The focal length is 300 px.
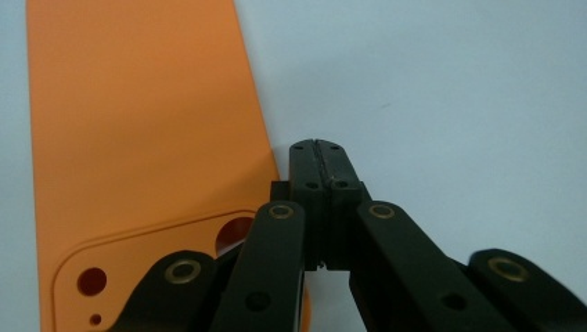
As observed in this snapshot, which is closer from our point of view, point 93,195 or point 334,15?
point 93,195

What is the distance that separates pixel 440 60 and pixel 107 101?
0.456 feet

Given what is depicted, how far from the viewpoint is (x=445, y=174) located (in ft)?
0.401

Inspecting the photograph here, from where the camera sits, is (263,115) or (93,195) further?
(263,115)

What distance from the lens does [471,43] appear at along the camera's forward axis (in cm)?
14.3

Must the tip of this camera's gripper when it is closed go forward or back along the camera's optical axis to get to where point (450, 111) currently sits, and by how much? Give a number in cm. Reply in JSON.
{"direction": "forward", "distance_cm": 1.9}

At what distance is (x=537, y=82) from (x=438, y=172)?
7.4 centimetres

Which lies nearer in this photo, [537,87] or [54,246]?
[54,246]

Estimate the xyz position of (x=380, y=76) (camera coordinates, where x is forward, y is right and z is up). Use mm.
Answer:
(132, 38, 39)

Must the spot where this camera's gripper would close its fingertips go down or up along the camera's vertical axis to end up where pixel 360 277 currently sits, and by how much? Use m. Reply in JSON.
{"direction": "down", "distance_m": 0.025}

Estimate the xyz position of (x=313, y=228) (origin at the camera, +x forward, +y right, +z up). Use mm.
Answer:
(78, 5, -16)

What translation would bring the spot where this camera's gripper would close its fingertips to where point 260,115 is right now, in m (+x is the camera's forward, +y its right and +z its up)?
(0.004, -0.022, 0.021)

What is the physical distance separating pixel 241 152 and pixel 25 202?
0.243 ft

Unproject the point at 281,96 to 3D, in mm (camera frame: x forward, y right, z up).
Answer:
(123, -5, 29)

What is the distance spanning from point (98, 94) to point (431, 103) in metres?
0.130

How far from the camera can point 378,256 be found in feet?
0.201

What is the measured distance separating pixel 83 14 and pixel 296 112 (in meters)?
0.087

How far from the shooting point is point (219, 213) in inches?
3.73

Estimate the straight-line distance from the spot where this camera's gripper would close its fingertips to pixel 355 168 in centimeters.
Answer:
1.6

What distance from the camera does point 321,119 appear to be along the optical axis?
122mm

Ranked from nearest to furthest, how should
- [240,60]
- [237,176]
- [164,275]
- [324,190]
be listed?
[164,275]
[324,190]
[237,176]
[240,60]

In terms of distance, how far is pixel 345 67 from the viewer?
0.429 ft

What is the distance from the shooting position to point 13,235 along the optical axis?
0.096 metres

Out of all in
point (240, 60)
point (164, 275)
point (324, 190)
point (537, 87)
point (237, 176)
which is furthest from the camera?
point (537, 87)

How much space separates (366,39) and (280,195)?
91 millimetres

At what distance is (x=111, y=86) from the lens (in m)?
0.103

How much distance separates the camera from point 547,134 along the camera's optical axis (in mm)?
134
